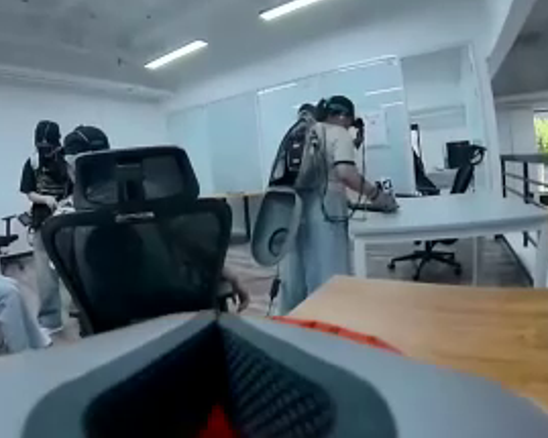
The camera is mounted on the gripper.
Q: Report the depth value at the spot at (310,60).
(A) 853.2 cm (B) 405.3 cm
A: (B) 405.3 cm
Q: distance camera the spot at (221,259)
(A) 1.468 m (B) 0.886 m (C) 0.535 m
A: (B) 0.886 m
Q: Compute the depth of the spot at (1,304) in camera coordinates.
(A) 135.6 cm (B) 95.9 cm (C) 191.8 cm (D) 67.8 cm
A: (A) 135.6 cm
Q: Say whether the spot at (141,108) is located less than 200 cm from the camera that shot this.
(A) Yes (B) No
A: (B) No
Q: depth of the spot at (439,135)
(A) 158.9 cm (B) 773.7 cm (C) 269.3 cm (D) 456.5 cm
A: (D) 456.5 cm
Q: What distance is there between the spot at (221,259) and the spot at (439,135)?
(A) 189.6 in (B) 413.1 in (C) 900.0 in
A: (A) 189.6 in
